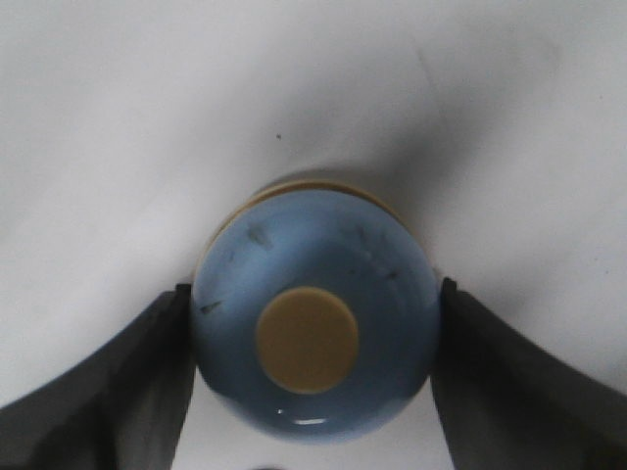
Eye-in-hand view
Distance from the cream button at column 306, row 339 to the spot at pixel column 325, row 56, in centimeters? A rough figure will do. Reply in plain English. That's roughly 8 centimeters.
How far into the scene is the cream button at column 306, row 339, counting from the camera, in centimeters? A rough figure will do. Reply in plain English. Depth: 9 centimeters.
Estimate the camera's range to the spot at pixel column 312, row 55. I need it in centimeters. A rough figure will do. Reply in plain English. Around 13 centimeters.
Give the depth of the spot at pixel column 284, row 46 relative to the camera. I need it in centimeters. A rough figure will do. Reply in plain English. That's 13 centimeters.
Has the spot at pixel column 489, row 157 got more than 5.6 centimeters of space between it and the camera? (yes/no) Yes.
Checking: how far is the spot at pixel column 606, row 347 from my camera right now, in centimeters? A rough figure will do. Reply in plain English. Looks like 13 centimeters.
Determine the distance from the spot at pixel column 284, row 46 to the spot at pixel column 489, row 157. I need it in centimeters. A rough figure will do. Reply in plain English. About 6 centimeters, straight-line.
How far would I have to move to get from the spot at pixel column 312, row 55 to the spot at pixel column 606, row 347 in a straight line, in centimeters? A rough figure will do. Reply in plain English. The distance is about 11 centimeters.
